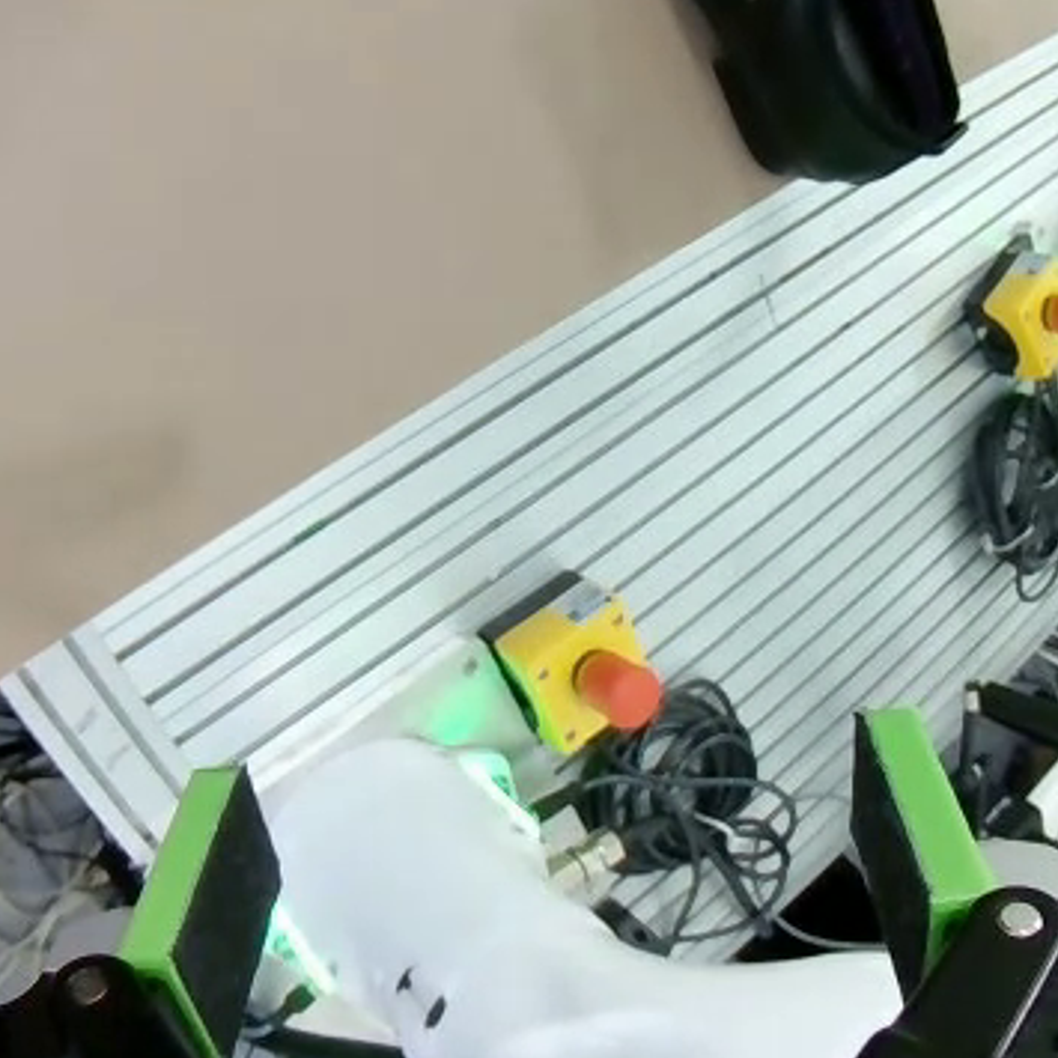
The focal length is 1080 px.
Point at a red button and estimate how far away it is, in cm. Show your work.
Pixel: (621, 686)
Edges: (576, 669), (656, 709)
Apparent size = √((656 - 576)² + (709 - 669)²) = 89 px
Real size ≈ 5.1 cm
Depth = focal length × real size / apparent size = 1080 × 5.1 / 89 = 61.9 cm
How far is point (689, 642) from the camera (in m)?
0.751
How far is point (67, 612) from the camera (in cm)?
37.9
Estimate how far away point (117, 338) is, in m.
0.371
